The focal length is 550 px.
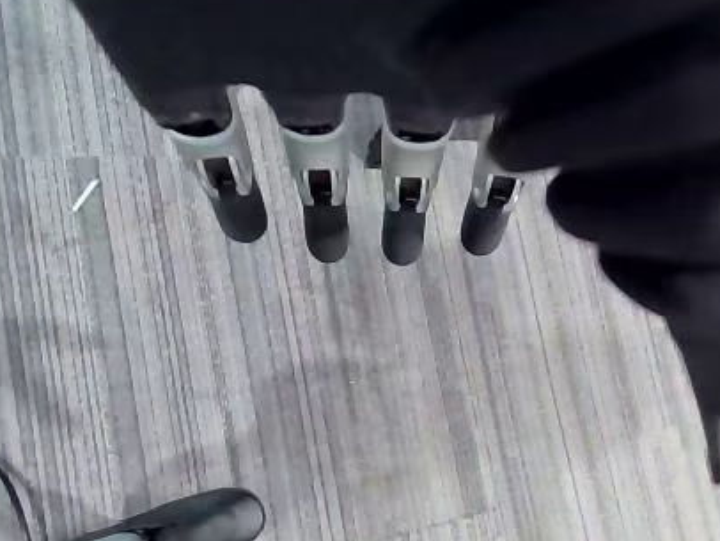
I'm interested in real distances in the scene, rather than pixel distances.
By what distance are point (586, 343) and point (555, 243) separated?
0.133 metres

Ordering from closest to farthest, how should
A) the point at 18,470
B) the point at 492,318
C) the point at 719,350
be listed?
1. the point at 719,350
2. the point at 18,470
3. the point at 492,318

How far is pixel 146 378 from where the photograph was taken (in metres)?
0.559

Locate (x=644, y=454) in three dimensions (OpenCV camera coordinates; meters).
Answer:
(0.366, 0.236, 0.669)

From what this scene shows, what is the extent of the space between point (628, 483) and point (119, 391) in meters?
0.603

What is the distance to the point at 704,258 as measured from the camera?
6.0 cm

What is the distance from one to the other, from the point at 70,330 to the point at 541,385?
20.51 inches

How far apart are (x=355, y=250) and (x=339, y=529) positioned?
30.8 centimetres

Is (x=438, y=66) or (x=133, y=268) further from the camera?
(x=133, y=268)

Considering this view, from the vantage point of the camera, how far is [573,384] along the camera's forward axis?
0.670 meters

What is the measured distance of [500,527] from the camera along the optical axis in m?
0.596

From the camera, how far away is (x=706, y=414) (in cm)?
8.8

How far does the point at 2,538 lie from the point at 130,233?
0.310 metres

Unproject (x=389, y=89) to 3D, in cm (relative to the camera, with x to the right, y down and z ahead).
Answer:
(0.4, -2.5, 8.3)

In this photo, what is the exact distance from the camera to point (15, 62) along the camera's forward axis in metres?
0.615

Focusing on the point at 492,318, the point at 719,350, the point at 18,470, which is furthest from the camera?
the point at 492,318

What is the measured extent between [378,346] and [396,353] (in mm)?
22

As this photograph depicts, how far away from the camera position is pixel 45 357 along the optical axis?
1.786 feet

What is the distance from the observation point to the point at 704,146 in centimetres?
5.5

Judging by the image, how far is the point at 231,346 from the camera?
1.919 feet

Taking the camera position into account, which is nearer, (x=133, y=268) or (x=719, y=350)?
(x=719, y=350)

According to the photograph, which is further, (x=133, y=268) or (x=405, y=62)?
(x=133, y=268)

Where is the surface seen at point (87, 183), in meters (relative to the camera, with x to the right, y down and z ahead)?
(-0.273, -0.083, 0.600)
